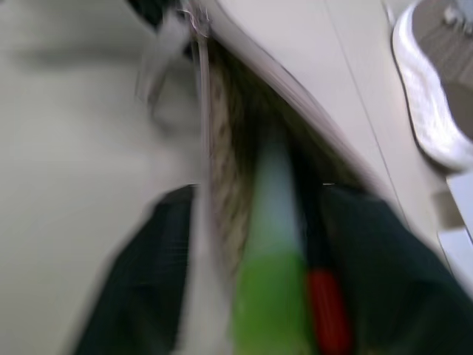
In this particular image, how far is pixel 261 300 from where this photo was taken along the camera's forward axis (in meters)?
0.088

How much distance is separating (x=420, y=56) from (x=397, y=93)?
0.051m

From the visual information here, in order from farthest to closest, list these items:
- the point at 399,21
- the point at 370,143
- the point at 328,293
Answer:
the point at 399,21, the point at 370,143, the point at 328,293

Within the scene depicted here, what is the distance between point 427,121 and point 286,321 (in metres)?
0.337

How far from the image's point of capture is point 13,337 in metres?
0.099

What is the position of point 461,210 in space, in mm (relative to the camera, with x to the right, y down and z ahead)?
(224, 33, 283)

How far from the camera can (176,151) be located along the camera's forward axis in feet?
0.530

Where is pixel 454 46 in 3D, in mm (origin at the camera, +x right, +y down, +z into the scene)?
(255, -150, 334)

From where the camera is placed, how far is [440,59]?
1.114 feet

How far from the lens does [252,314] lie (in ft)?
0.283

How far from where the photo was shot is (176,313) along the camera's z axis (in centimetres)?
7.6

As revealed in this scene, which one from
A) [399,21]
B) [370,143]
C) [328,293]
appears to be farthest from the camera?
[399,21]

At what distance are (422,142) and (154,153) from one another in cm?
31.4

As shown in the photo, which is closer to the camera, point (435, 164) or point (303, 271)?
point (303, 271)

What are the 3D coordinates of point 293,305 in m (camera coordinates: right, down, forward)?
(0.018, 0.038, 0.086)

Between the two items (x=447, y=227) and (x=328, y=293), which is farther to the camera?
(x=447, y=227)

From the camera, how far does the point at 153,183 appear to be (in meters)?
0.147

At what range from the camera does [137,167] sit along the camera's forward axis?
0.477 ft

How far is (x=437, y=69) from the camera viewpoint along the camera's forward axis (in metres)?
0.339

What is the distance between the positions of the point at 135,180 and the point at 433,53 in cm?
38.6

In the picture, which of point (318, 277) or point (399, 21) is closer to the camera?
point (318, 277)

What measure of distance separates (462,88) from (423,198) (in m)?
0.127
